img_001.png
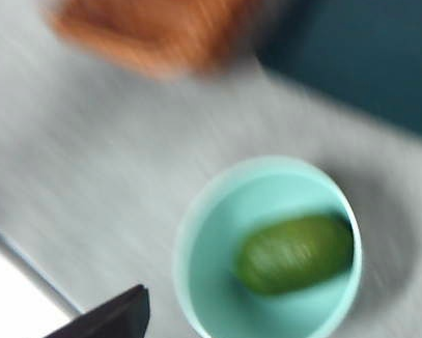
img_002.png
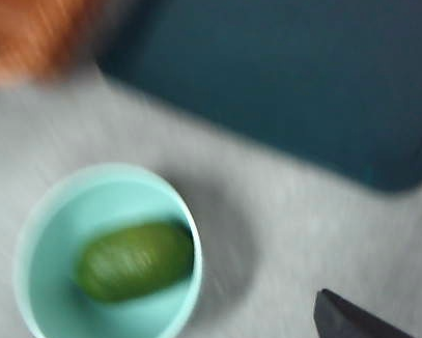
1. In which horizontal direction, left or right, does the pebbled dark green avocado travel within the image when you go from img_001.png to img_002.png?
left
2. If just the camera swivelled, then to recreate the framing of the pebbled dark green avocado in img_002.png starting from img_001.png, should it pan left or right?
right
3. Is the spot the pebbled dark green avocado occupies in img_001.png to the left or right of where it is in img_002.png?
right
